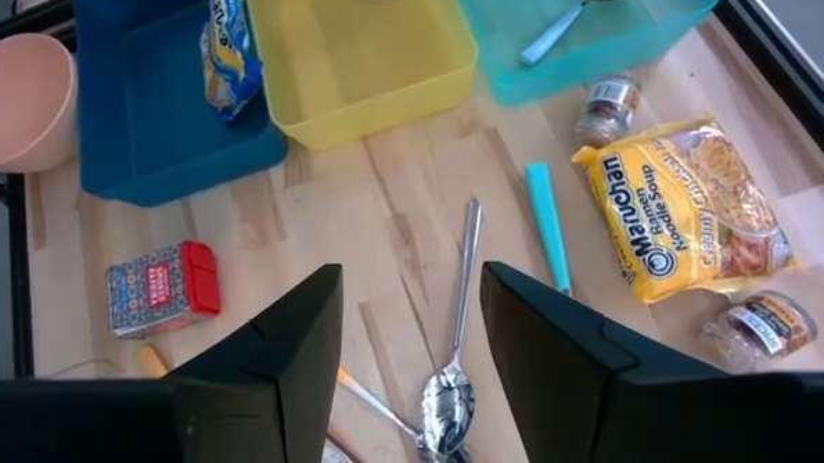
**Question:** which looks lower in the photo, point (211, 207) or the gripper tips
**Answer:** The gripper tips are lower in the photo.

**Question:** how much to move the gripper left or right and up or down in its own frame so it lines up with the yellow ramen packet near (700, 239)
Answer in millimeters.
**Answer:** The gripper should go 221 millimeters to the right and 77 millimeters down.

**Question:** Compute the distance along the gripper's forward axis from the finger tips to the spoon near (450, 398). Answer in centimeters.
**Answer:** About 17.4 centimeters, forward only.

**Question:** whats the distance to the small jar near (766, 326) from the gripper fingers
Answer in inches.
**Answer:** roughly 12.7 inches

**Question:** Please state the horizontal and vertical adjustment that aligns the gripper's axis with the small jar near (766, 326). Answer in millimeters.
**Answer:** To line the gripper up with the small jar near (766, 326) in its own frame, it should move 252 millimeters to the right and 124 millimeters down.

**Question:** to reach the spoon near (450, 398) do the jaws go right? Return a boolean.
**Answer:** true

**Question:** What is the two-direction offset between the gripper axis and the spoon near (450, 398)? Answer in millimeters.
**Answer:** In the tool frame, pointing the fingers straight at the spoon near (450, 398) calls for a shift of 44 millimeters to the right and 198 millimeters down.

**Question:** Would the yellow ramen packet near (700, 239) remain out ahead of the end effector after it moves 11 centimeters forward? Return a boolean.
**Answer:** true

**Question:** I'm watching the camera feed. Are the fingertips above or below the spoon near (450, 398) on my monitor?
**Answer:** In the camera image, the fingertips are above the spoon near (450, 398).

